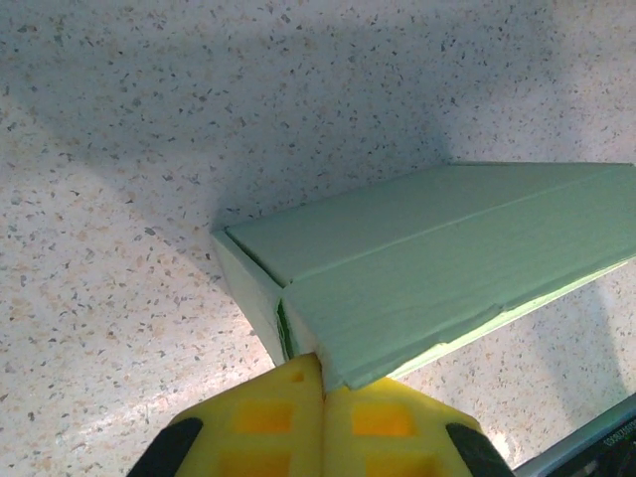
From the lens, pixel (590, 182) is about 0.146 metres away.
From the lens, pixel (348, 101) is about 0.211 metres away.
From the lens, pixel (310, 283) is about 0.108 metres away.
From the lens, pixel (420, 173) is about 0.227 metres away.
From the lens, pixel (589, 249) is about 0.111 metres away.
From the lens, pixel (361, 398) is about 0.071 metres away.
